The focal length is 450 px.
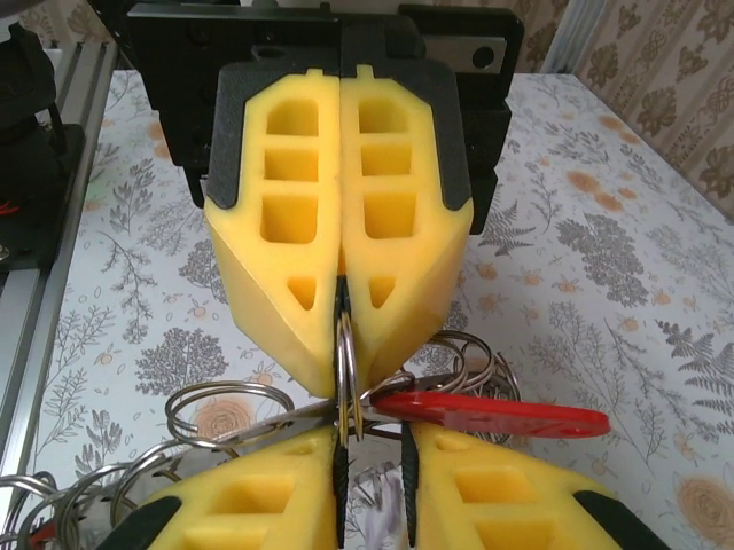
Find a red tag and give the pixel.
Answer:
(493,416)

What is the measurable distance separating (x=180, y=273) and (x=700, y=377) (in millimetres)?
450

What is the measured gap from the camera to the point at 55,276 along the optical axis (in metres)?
0.361

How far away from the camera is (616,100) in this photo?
0.722 metres

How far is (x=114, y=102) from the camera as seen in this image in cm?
52.8

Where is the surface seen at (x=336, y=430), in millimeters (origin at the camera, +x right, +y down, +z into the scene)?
(-6, 29, 84)

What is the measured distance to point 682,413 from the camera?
351 mm

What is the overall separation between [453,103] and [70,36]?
72.2 cm

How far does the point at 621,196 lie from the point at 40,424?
0.601m

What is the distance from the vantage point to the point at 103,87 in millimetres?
546

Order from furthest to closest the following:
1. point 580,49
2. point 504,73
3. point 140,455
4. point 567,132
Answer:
point 580,49 → point 567,132 → point 140,455 → point 504,73

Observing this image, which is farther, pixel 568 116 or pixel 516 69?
pixel 516 69

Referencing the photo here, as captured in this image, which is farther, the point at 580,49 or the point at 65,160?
the point at 580,49

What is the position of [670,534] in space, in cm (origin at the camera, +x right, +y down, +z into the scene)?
(19.7, 17.1, 29.1)

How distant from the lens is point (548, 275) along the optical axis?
43.2 centimetres

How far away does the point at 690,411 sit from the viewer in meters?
0.353

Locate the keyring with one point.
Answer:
[345,369]

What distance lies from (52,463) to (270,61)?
0.960 ft

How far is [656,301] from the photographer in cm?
42.7
